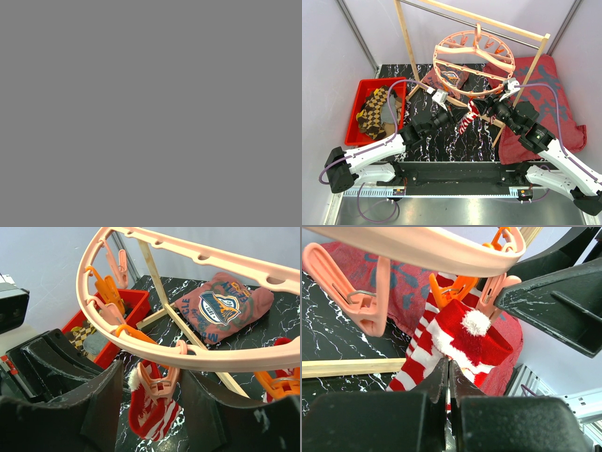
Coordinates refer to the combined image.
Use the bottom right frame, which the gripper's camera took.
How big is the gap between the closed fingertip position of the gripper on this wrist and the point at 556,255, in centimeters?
13.6

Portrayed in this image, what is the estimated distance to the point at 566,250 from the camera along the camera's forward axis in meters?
0.162

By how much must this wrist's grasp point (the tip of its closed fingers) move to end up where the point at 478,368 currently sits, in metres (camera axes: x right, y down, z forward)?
(0.023, 0.003, 0.001)

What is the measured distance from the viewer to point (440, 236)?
6.4 cm

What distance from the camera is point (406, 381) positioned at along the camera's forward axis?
0.558 feet

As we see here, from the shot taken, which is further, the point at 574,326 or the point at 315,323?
the point at 315,323

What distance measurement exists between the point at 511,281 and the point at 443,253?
0.070 metres

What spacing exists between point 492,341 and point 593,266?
0.077 metres

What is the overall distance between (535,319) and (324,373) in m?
0.398

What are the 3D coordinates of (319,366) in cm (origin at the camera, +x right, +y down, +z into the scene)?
(-25.1, 4.8, 34.1)

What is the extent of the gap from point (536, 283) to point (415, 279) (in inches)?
16.91

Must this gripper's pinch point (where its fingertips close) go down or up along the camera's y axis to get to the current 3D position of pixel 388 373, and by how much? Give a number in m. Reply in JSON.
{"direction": "down", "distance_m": 0.060}

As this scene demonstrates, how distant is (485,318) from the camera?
0.130 meters

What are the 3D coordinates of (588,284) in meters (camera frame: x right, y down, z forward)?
(0.087, -0.036, 0.116)

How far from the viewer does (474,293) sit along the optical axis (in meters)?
0.142

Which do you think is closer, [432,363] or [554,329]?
[554,329]

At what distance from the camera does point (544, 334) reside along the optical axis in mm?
665

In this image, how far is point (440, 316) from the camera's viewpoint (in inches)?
5.53

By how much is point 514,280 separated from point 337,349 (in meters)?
0.429

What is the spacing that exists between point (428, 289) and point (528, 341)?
1.460 ft

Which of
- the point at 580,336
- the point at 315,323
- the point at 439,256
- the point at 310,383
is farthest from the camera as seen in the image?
the point at 315,323

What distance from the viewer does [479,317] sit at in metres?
0.129

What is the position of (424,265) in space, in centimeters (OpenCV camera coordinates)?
(-1.2, -3.1, 7.5)

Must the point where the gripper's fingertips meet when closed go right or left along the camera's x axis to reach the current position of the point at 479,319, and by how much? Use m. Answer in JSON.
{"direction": "right", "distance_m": 0.021}

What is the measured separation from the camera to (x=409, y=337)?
54.2 cm

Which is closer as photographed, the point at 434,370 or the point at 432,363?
the point at 434,370

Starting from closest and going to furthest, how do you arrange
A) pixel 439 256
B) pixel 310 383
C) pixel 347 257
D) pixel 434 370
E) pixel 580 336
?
pixel 439 256, pixel 434 370, pixel 580 336, pixel 310 383, pixel 347 257
